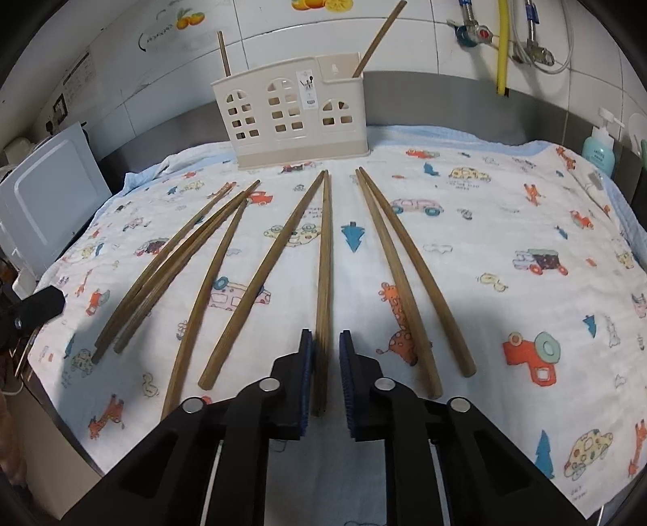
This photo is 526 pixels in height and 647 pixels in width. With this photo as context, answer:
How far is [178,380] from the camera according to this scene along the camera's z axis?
12.3 centimetres

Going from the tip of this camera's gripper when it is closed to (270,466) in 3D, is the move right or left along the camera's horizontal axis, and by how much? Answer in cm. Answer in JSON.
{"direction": "left", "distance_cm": 2.5}

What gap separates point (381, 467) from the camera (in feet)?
0.27

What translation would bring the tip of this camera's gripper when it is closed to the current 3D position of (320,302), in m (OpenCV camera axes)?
(-0.002, -0.020, 0.018)

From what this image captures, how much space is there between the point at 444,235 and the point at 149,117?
2.016 ft

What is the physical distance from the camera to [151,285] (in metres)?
0.19

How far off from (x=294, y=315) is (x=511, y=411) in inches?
5.30

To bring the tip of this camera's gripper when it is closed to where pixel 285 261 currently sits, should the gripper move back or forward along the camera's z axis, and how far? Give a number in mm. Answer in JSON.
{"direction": "forward", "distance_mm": 49}

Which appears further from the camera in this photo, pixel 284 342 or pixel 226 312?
pixel 226 312

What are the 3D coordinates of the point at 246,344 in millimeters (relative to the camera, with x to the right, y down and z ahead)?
(-45, 40, 137)

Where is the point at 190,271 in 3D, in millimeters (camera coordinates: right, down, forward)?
(-112, -4, 191)

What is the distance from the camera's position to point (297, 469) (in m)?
0.09

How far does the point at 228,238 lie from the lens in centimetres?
20.9

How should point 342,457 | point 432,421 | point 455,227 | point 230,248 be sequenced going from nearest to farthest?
point 432,421 → point 342,457 → point 455,227 → point 230,248

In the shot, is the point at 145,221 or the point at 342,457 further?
the point at 145,221

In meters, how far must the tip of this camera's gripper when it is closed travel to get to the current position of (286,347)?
0.02

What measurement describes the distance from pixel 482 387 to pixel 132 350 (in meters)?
0.23

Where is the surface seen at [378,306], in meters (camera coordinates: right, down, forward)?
(0.032, 0.018, 0.142)

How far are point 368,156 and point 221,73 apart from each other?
1.090ft

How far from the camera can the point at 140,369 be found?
130mm

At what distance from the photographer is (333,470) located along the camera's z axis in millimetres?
85

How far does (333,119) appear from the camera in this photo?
0.861 feet

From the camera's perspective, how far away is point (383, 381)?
7.7 cm

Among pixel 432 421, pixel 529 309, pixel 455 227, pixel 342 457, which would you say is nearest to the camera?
pixel 432 421

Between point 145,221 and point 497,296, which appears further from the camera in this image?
point 145,221

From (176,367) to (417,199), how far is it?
0.23m
